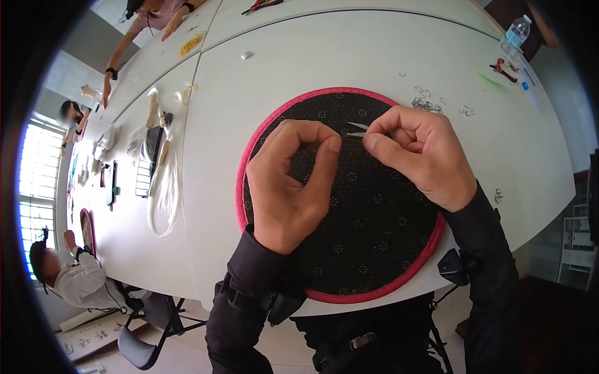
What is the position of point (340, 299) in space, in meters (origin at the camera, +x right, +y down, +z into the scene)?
(0.037, 0.134, 0.222)

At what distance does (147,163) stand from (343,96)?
0.426 m

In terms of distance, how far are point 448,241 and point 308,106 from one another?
0.910ft

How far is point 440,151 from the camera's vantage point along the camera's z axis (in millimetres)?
130

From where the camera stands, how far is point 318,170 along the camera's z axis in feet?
0.517

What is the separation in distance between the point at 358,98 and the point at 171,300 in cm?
113.3

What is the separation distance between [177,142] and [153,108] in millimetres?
186

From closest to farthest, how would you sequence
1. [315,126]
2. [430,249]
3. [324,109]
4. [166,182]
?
[315,126]
[430,249]
[324,109]
[166,182]

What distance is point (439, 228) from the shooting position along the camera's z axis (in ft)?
0.703

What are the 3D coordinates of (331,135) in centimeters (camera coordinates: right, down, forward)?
(1.6, -5.2, 15.6)

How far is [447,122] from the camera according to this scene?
0.129m

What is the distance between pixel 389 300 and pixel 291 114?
29.6 cm

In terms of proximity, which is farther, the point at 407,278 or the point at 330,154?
the point at 407,278

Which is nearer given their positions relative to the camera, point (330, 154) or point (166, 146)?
point (330, 154)

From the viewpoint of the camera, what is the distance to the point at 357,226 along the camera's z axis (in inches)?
9.17

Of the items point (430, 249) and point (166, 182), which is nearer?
point (430, 249)

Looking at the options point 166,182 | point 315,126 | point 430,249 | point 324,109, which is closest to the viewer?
point 315,126

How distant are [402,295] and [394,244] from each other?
0.077 meters

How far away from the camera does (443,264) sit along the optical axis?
7.00 inches

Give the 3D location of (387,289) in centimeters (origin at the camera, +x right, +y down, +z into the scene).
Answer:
(9.9, 12.1, 21.6)

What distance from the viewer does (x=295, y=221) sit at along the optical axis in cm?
15.8

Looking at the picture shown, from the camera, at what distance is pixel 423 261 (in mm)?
213

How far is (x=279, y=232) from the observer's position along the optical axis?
0.161m
